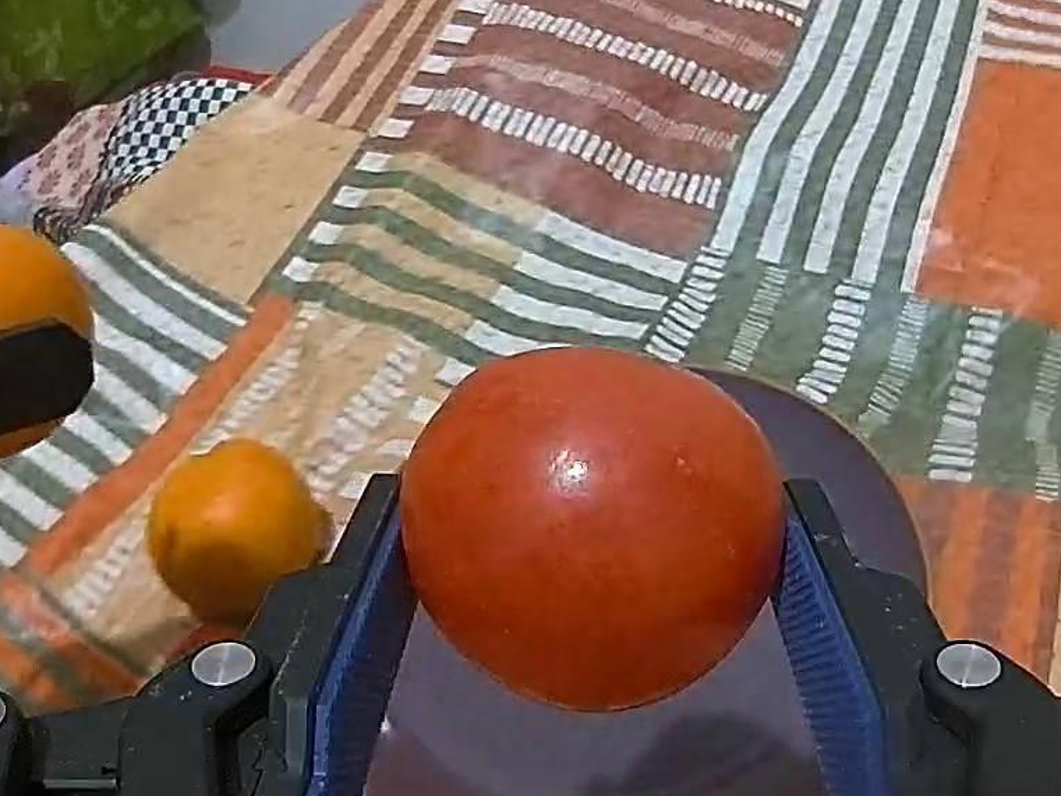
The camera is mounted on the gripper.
- Sorting the small orange seen at (x=236, y=522) and the tomato seen at (x=593, y=502) by pixel x in ascending order, which comes first, the small orange seen at (x=236, y=522) or the tomato seen at (x=593, y=502)?
- The small orange.
- A puck slides from the small orange seen at (x=236, y=522) horizontally toward the left border of the image. Will it go over the image's central vertical line?
- No.
- Using a heat-style depth colormap where near is light and far is dark, would the small orange seen at (x=236, y=522) or the tomato seen at (x=593, y=502) be the darker patch? Answer the small orange seen at (x=236, y=522) or the tomato seen at (x=593, y=502).
- The small orange.
- Towing the tomato seen at (x=593, y=502) and the small orange seen at (x=236, y=522) away from the lens together, is the tomato seen at (x=593, y=502) the trailing one?
- Yes.
